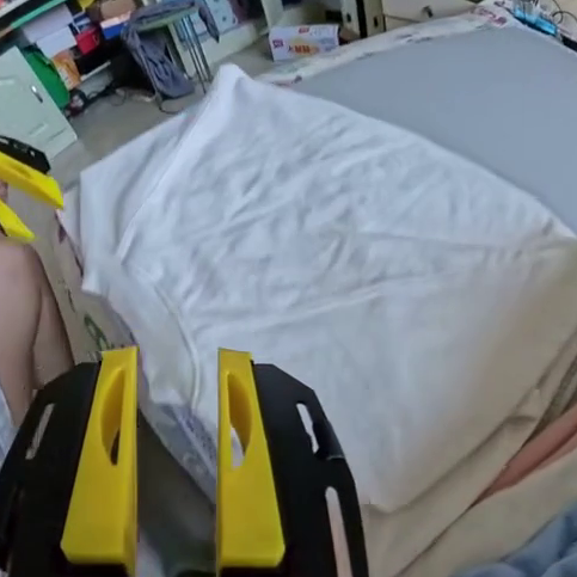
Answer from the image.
### Next: the spot at pixel (72, 78) or the spot at pixel (262, 173), which is closer to the camera?
spot at pixel (262, 173)

### If I'm looking through this camera, how far away is the spot at pixel (476, 243), in cm? Roughly is fine. Leave out the unit.
35

### Quick one: depth of the spot at pixel (390, 397), in cm? Roughly is fine. Leave out the unit.
27

### Range to the spot at pixel (261, 276), in cm? Roughly is fine. Leave out the unit.
34

